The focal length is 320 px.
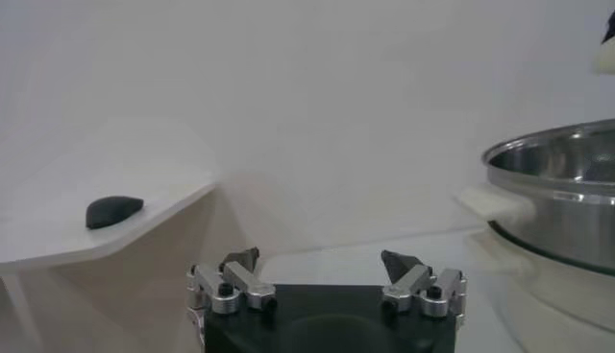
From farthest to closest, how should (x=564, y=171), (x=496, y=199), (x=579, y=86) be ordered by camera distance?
(x=579, y=86), (x=564, y=171), (x=496, y=199)

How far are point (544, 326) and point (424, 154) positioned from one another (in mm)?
398

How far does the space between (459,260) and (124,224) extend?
57.8cm

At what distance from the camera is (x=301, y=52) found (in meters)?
0.632

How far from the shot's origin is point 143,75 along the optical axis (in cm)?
67.1

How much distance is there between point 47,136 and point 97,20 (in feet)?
0.969

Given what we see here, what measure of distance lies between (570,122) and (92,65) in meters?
0.991

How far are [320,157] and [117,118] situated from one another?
0.462 metres

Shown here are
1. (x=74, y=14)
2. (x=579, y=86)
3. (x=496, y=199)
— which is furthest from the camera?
(x=74, y=14)

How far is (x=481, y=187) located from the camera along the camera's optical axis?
34.6 centimetres

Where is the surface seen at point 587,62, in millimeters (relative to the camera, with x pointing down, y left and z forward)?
(-216, -524, 589)

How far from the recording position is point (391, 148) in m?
0.665

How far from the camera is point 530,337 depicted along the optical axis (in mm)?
338

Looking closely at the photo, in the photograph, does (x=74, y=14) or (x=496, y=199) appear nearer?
(x=496, y=199)

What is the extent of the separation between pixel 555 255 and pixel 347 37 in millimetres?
504

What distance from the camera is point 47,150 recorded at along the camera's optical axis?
2.407ft

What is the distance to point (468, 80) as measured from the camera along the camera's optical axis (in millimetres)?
619

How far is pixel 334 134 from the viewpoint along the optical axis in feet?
2.194

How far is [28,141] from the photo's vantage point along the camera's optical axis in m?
0.731

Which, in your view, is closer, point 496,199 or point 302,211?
point 496,199

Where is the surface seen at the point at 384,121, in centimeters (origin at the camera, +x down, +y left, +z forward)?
(-11.6, -15.7, 65.3)

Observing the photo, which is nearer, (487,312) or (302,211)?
(487,312)

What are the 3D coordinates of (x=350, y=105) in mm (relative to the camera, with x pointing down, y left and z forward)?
(-149, -85, 650)
